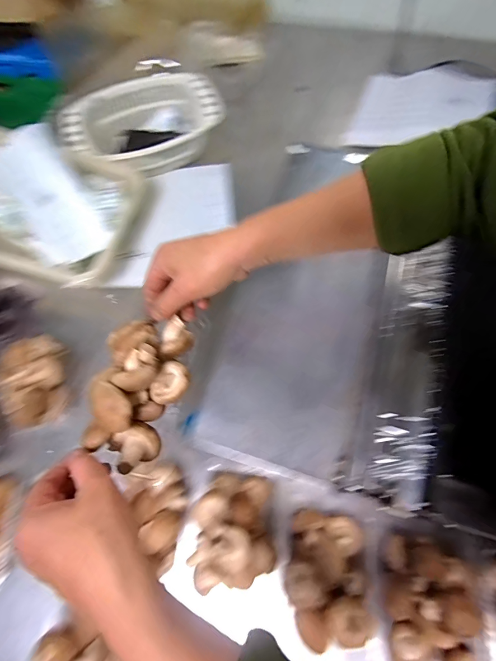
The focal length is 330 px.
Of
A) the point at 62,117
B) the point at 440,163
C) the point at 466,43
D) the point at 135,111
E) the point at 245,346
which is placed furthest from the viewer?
the point at 466,43

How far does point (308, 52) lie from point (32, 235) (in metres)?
0.878

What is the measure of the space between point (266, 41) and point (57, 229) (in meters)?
0.729

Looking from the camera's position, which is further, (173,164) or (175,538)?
(173,164)

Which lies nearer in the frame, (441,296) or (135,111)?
(441,296)

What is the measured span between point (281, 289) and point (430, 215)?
7.06 inches

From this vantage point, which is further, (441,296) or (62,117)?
(62,117)

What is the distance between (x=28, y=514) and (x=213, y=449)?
18.2 cm

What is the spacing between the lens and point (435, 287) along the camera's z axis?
426mm

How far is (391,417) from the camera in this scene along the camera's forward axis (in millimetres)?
371

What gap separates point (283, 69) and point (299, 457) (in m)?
0.946

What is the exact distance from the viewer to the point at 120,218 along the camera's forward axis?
62.2cm

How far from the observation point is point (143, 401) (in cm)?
31.6

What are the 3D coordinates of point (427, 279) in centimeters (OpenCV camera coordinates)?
(23.4, -6.6, 42.9)

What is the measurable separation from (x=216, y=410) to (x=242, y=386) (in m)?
0.042

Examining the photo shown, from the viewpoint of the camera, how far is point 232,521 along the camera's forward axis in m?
0.450

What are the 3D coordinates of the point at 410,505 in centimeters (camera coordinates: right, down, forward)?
(16.8, 18.1, 34.0)

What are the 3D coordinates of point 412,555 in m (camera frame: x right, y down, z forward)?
(0.220, 0.300, 0.438)

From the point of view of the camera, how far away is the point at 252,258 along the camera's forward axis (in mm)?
309

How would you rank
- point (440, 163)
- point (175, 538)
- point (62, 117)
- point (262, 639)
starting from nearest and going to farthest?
1. point (262, 639)
2. point (440, 163)
3. point (175, 538)
4. point (62, 117)

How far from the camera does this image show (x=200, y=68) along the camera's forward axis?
32.18 inches

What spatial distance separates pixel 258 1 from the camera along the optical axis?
0.877m

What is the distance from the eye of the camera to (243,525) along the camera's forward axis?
450 millimetres
